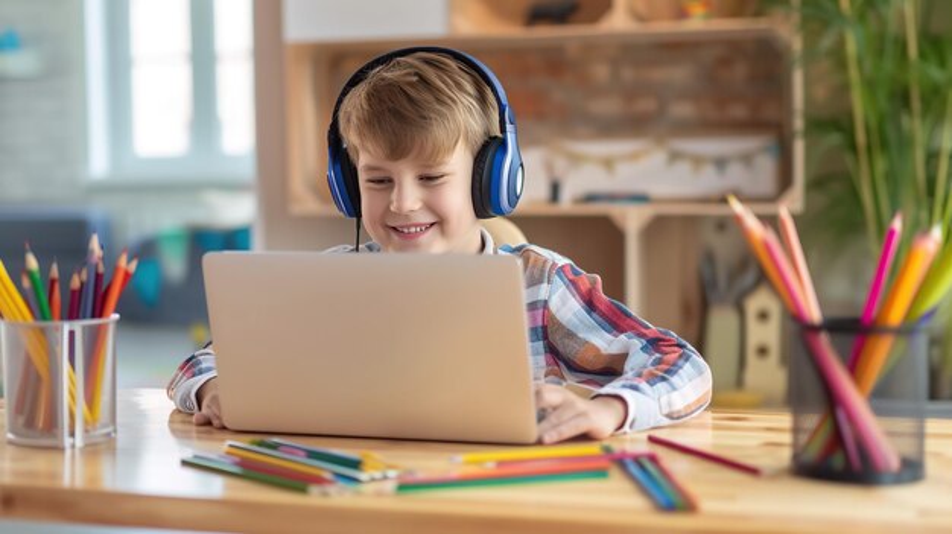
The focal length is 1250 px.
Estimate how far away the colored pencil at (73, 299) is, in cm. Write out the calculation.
Edges: (77, 271), (72, 320)
Actual span across the line of sight ≈ 4.3 cm
Span in pixels = √((77 − 72)² + (320 − 271)²) = 49 px
Distance from the camera = focal length × actual span ÷ span in pixels = 1250 × 4.3 ÷ 49 = 109.7 cm
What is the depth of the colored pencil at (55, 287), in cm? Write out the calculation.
Edges: (55, 261), (55, 321)
Actual span across the line of sight ≈ 5.2 cm
Span in pixels = 321 − 261 = 60 px
Distance from the camera = focal length × actual span ÷ span in pixels = 1250 × 5.2 ÷ 60 = 108.3 cm
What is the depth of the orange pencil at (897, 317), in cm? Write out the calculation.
Edges: (934, 227), (859, 388)
Actual span across the line of sight ≈ 13.0 cm
Span in pixels = √((934 − 859)² + (388 − 227)²) = 178 px
Distance from the camera = focal length × actual span ÷ span in pixels = 1250 × 13.0 ÷ 178 = 91.3 cm
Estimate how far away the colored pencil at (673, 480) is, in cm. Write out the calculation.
Edges: (656, 453), (695, 512)
Actual span across the line of sight ≈ 5.0 cm
Span in pixels = √((695 − 656)² + (512 − 453)²) = 71 px
Distance from the camera = focal length × actual span ÷ span in pixels = 1250 × 5.0 ÷ 71 = 88.0 cm
